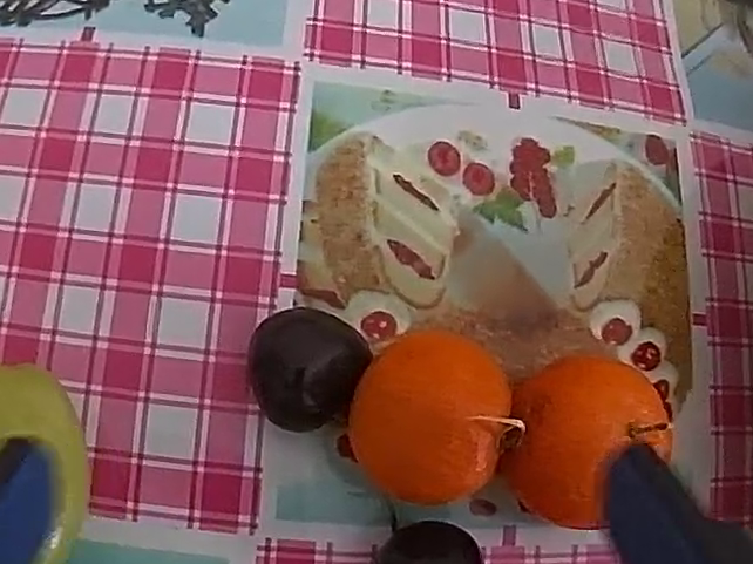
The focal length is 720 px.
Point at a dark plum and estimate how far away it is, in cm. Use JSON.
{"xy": [307, 367], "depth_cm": 15.0}
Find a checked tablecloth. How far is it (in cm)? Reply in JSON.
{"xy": [76, 212], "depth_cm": 17.2}
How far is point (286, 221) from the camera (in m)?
0.178
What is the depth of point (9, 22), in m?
0.187
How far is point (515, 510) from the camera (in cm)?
16.2
